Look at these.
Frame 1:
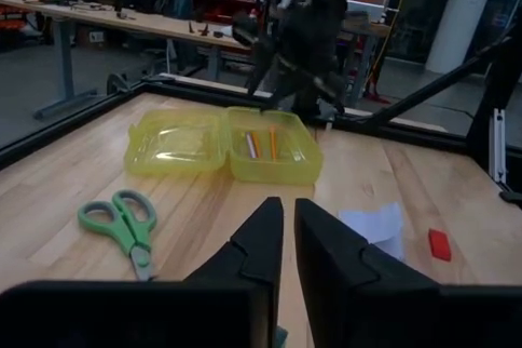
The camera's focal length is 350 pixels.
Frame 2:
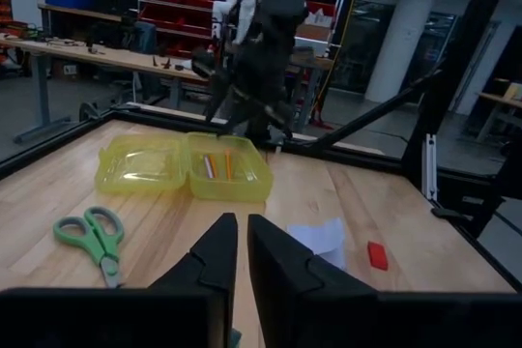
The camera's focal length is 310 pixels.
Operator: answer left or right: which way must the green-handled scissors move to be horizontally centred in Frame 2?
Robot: Right.
